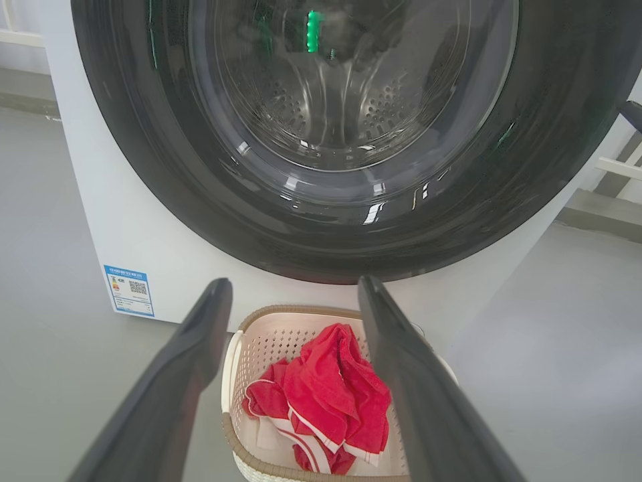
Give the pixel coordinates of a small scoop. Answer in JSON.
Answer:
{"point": null}
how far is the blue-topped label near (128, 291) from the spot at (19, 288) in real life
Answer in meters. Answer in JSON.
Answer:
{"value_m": 0.276}
